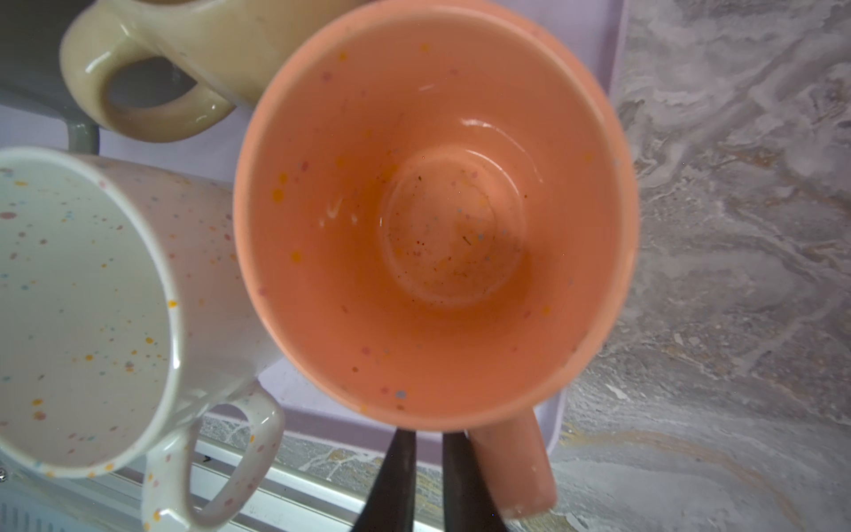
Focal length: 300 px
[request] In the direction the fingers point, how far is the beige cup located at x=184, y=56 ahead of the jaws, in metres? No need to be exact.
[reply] 0.04 m
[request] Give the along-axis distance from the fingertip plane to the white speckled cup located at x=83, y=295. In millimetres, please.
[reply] 43 mm
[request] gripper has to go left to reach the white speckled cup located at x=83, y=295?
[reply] Yes
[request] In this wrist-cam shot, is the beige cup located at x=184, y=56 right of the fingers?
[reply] No
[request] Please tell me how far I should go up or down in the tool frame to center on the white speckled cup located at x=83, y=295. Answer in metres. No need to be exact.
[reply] Up: 0.02 m
